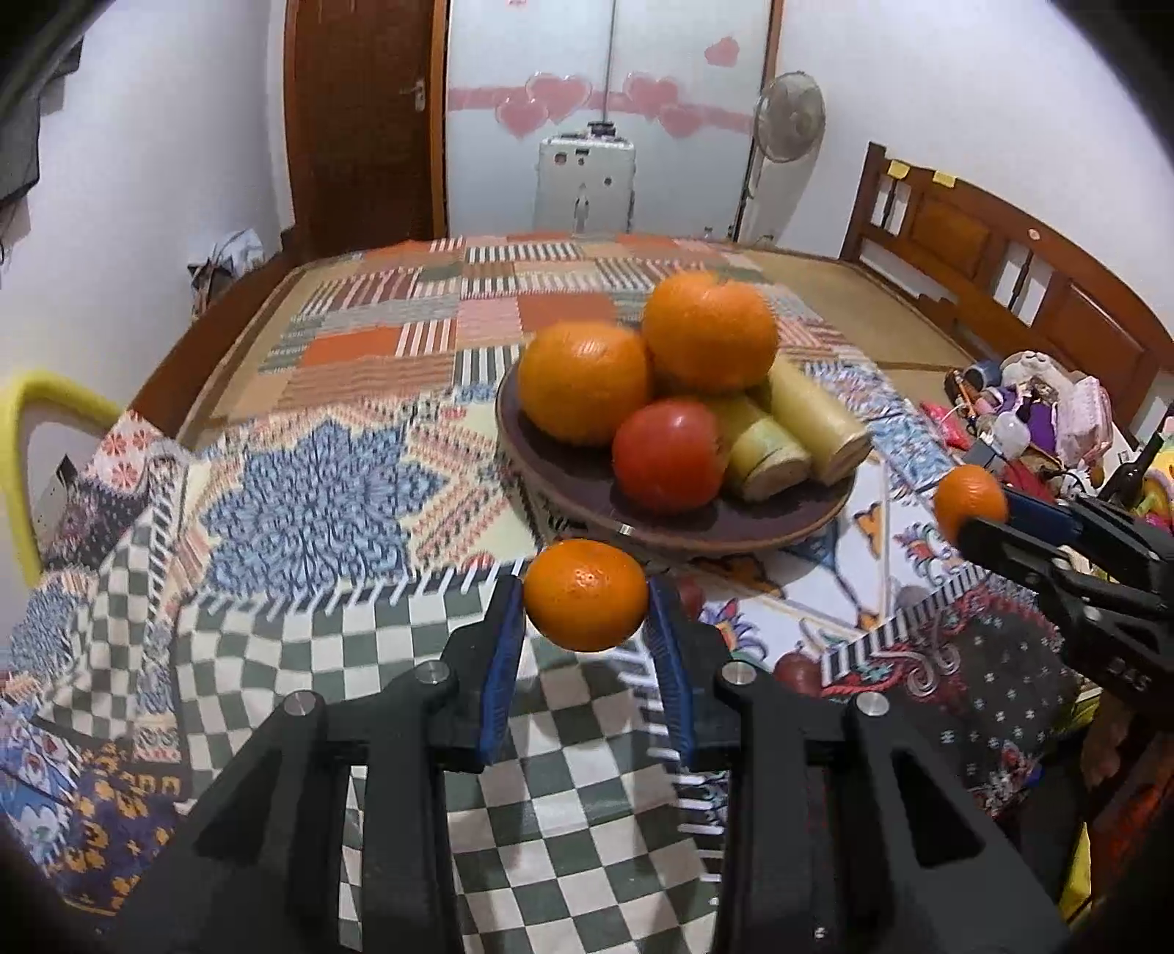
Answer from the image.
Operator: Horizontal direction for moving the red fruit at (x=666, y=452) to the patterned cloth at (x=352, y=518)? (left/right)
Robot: left
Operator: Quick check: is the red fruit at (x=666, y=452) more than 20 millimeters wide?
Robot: yep
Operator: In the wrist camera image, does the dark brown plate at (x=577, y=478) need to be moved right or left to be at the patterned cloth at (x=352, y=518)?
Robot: left
